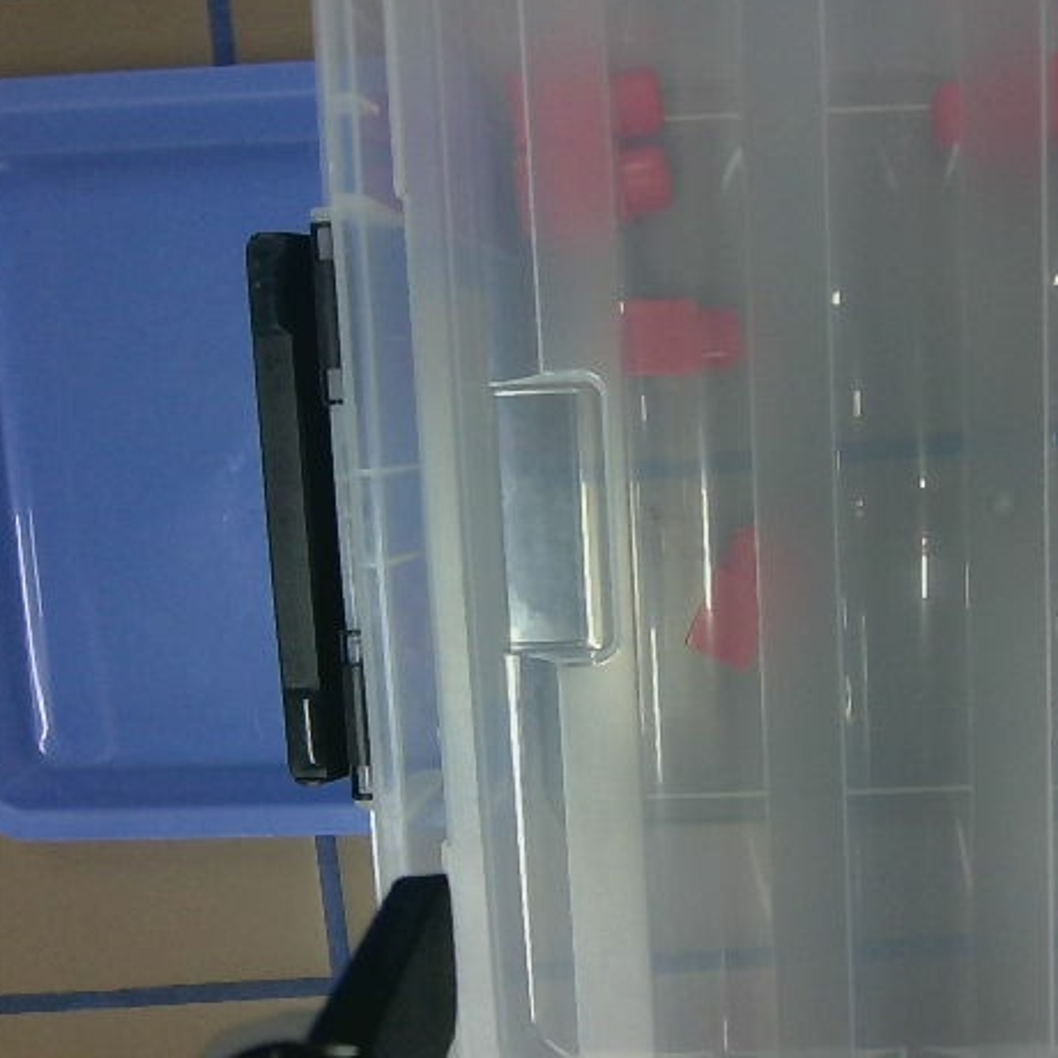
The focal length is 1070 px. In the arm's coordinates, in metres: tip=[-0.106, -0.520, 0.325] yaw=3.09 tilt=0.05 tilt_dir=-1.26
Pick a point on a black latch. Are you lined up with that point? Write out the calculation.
Black latch: pixel (293, 265)
Going straight down, the gripper lands at: (736, 591)
Offset right in the picture ≈ -0.133 m
Offset up in the picture ≈ 0.122 m
Picture right, in the arm's axes = (cos(yaw), sin(yaw)) = (cos(3.09), sin(3.09)) = (-0.999, 0.052)
Picture up, in the arm's axes = (-sin(yaw), cos(yaw)) = (-0.052, -0.999)
Move = offset right × picture right + offset up × picture up = -0.133 × (-0.999, 0.052) + 0.122 × (-0.052, -0.999) = (0.127, -0.129) m
Target = tip + move = (-0.106, -0.520) + (0.127, -0.129) = (0.021, -0.649) m
Distance to move = √(0.127² + (-0.129)²) = 0.181 m
Lined up (within 0.02 m)? 0.181 ≥ 0.02, so no
